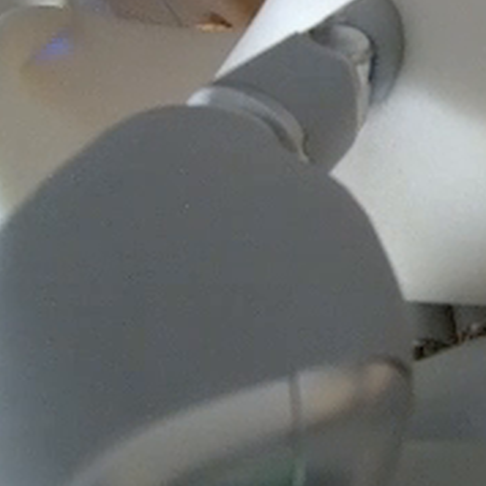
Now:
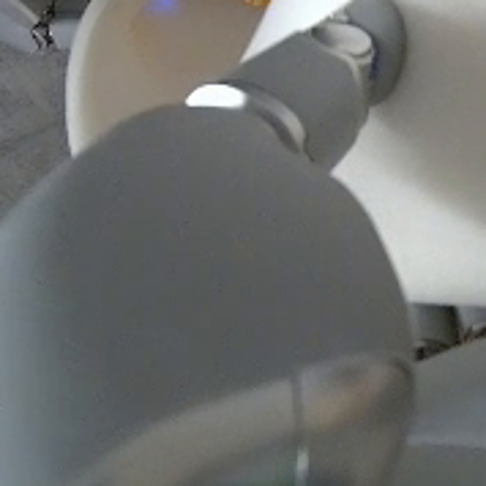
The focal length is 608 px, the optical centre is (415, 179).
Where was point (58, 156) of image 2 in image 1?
hidden
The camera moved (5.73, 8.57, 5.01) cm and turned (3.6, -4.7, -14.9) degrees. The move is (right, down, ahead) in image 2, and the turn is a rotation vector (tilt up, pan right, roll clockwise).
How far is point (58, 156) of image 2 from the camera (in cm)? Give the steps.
Match in image 1: hidden, so can't triangulate
Estimated depth: about 104.8 cm
